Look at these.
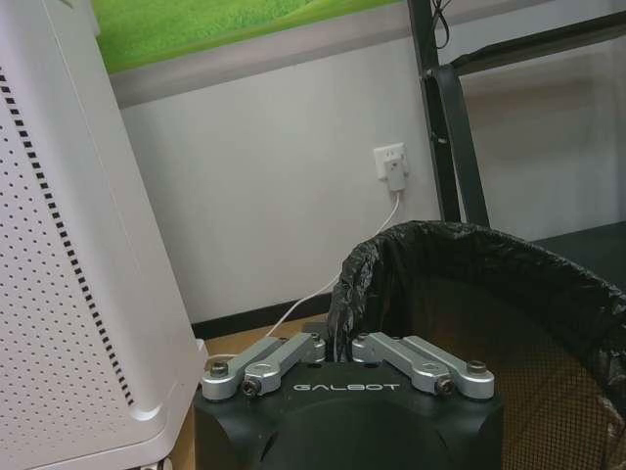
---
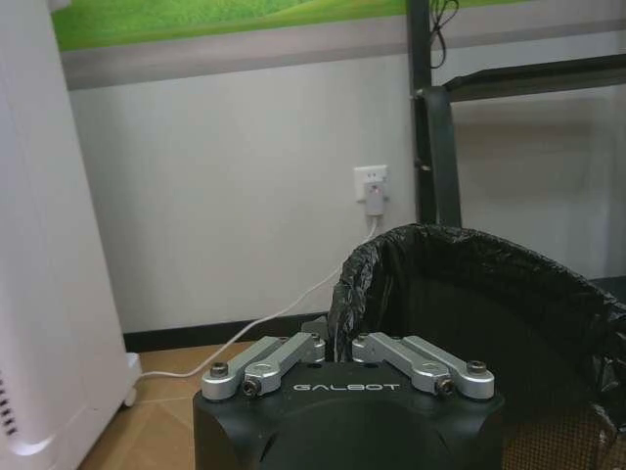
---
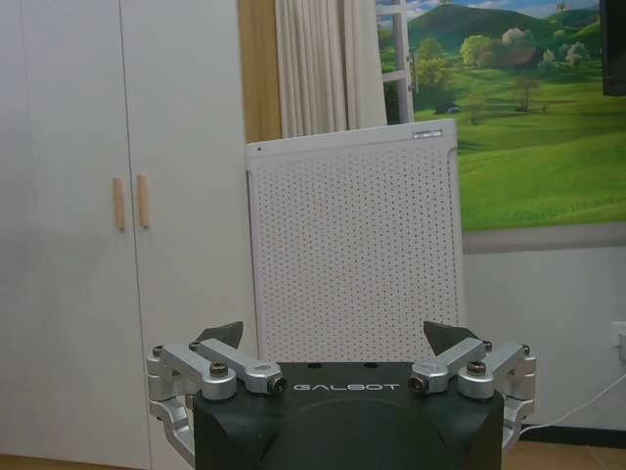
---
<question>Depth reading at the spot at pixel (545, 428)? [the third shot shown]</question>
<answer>Roughly 138.2 centimeters</answer>
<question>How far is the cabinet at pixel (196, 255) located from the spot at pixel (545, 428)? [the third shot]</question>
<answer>Roughly 136.8 centimeters</answer>
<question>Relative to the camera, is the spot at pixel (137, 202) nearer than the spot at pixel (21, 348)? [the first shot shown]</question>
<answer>No</answer>
